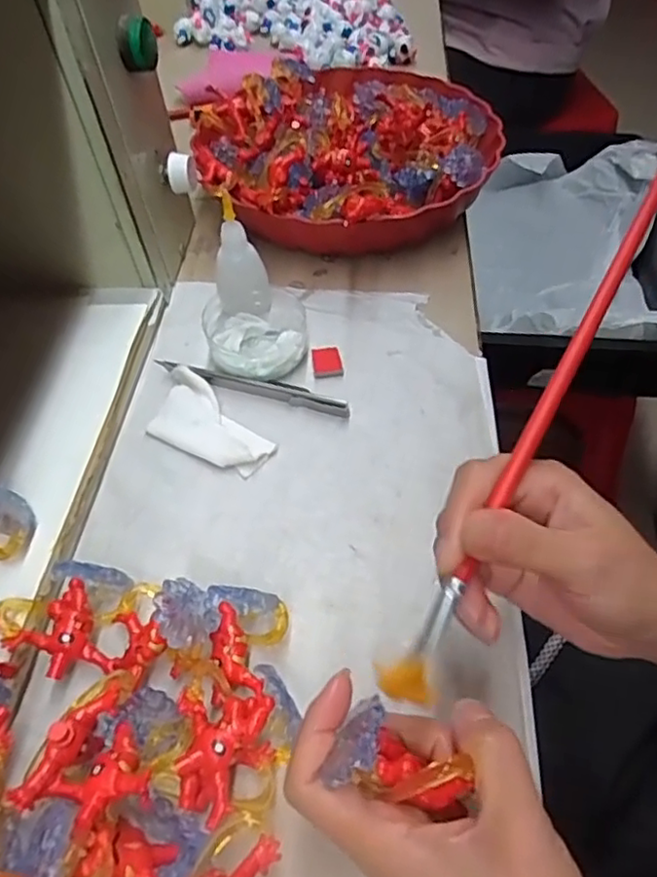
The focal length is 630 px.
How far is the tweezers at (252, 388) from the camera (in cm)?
39.7
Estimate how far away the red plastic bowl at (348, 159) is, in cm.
51.4
